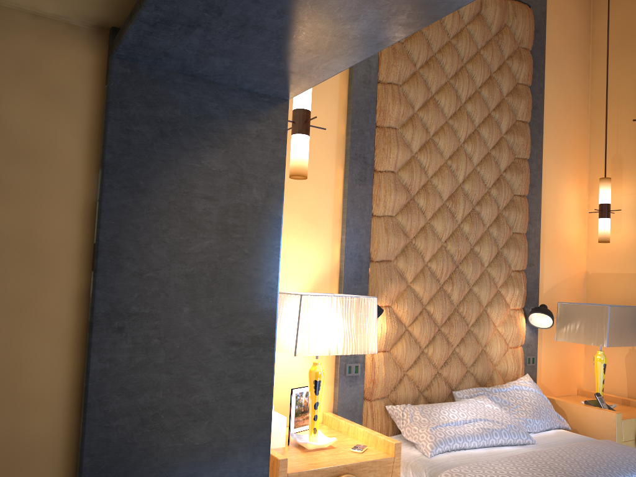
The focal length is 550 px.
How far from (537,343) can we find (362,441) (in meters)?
2.05

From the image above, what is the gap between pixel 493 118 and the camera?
4129 mm

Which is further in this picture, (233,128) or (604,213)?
(604,213)

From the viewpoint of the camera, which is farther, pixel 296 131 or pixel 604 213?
pixel 604 213

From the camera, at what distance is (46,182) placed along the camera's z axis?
1522mm

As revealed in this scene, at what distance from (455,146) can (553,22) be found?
1.74 metres

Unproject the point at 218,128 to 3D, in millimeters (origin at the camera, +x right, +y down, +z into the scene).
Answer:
(-316, -385, 1747)

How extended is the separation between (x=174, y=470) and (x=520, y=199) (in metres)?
3.46

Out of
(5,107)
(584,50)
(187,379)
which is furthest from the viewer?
(584,50)

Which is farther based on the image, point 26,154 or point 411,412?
point 411,412

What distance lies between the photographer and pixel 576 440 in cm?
366

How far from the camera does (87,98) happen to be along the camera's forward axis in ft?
5.20

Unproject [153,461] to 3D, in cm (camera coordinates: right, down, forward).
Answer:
(-48, 62, 162)

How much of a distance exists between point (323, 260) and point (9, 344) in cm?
214

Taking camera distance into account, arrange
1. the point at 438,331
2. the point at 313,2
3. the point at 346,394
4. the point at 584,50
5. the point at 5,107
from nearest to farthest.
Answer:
the point at 313,2, the point at 5,107, the point at 346,394, the point at 438,331, the point at 584,50

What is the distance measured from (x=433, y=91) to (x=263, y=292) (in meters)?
2.56

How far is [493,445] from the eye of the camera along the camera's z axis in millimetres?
3327

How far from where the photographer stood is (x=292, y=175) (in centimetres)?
254

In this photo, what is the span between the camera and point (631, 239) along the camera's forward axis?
4509mm

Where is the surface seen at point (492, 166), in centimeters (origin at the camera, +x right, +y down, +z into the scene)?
(129, -62, 409)

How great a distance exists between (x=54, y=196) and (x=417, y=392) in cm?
278

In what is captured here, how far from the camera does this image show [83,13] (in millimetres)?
1518

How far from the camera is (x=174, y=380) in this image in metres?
1.66
